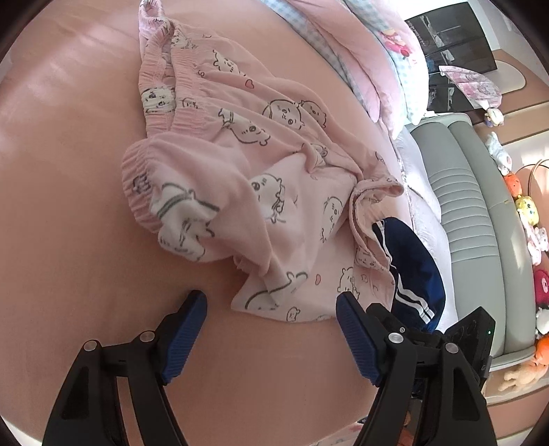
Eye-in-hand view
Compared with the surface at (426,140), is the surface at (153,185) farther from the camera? No.
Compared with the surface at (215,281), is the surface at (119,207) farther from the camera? No.
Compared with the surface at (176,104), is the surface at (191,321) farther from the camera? No.
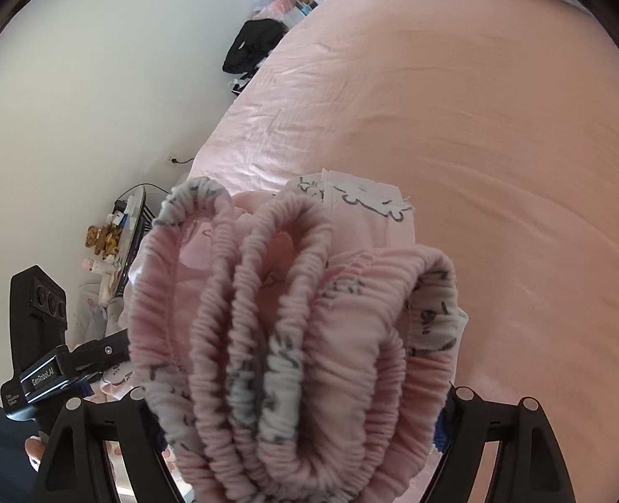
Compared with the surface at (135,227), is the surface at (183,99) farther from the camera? Yes.
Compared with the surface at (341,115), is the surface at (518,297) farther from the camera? No.
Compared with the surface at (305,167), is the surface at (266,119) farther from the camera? Yes.
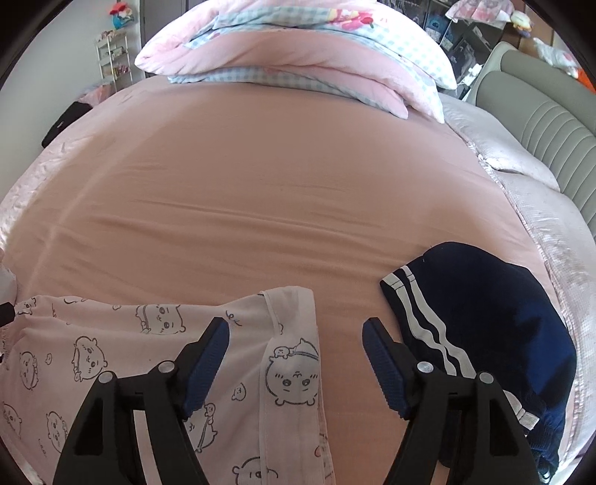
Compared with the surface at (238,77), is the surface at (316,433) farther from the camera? No.
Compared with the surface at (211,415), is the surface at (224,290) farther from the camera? Yes.
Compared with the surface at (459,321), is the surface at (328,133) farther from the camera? Yes.
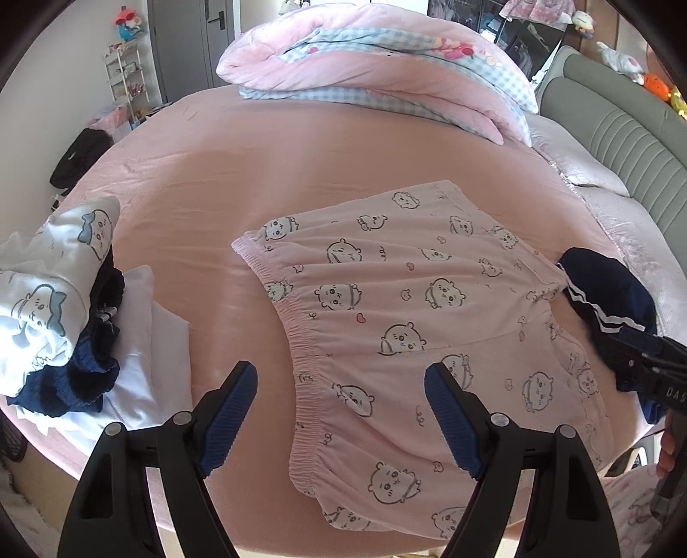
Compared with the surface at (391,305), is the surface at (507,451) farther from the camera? No.
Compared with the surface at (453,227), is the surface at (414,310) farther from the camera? No.
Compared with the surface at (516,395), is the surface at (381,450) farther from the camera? No.
